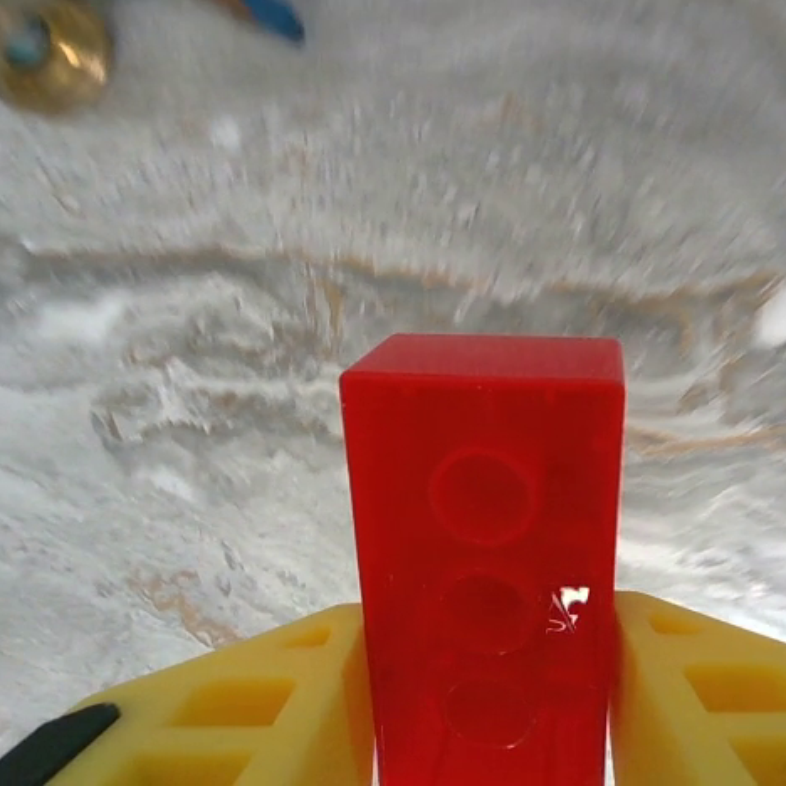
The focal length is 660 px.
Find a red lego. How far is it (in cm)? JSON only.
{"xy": [486, 437], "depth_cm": 7.6}
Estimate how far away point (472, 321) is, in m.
0.195
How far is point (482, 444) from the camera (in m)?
0.076
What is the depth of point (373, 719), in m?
0.086
